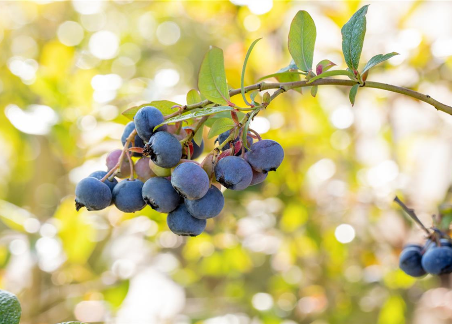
(1) what is distance of the blurred branch seen at x=411, y=214 to the camera
Tell me briefly.
Solution: Approximately 32.9 centimetres.
(2) Let's figure out how wide the blurred branch seen at x=411, y=214 is. Tell me briefly.
Solution: roughly 0.3 centimetres
(3) how long is the thing, the thin stem seen at x=121, y=156
Tell me briefly.
Solution: 2.5 centimetres.
